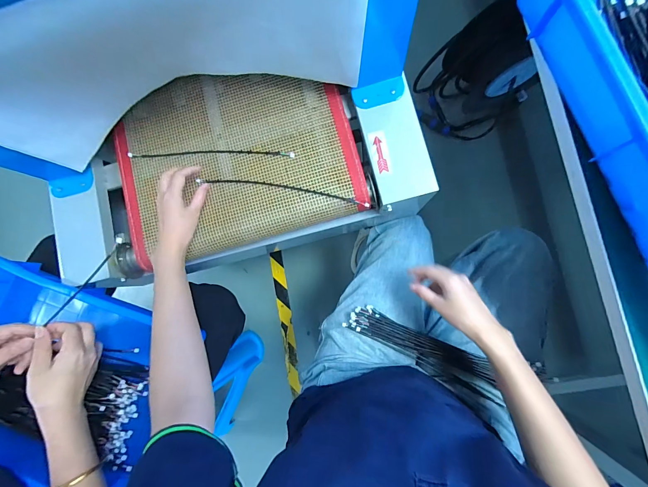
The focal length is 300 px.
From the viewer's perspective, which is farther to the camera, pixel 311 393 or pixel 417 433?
pixel 311 393

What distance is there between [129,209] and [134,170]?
0.068 meters

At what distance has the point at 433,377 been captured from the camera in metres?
0.489

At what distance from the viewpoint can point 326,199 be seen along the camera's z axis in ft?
1.572

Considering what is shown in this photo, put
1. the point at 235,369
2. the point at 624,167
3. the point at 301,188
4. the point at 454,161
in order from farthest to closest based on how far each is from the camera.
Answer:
the point at 454,161, the point at 235,369, the point at 301,188, the point at 624,167

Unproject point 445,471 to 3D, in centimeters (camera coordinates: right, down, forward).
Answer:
(10.6, 19.9, 26.6)

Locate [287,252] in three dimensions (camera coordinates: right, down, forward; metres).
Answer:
(-0.126, 0.032, 1.061)

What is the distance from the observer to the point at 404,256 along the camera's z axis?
1.842ft

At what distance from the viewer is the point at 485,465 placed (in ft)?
0.927

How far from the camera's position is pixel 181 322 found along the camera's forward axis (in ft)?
1.264

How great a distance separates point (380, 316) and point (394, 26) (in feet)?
1.368

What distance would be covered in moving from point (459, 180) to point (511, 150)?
0.173m

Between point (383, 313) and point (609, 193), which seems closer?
point (609, 193)

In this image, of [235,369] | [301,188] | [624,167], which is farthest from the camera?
[235,369]

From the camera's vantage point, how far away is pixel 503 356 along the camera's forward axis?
36.0 cm

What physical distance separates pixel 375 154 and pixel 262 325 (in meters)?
0.862

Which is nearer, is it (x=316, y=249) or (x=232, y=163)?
(x=232, y=163)

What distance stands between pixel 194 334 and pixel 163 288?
2.93 inches

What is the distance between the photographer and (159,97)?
20.75 inches

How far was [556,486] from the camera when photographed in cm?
31.2

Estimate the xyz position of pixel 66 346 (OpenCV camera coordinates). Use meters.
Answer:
(-0.360, 0.144, 0.426)

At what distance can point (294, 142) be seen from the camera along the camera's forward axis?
49.2cm

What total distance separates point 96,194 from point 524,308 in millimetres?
709
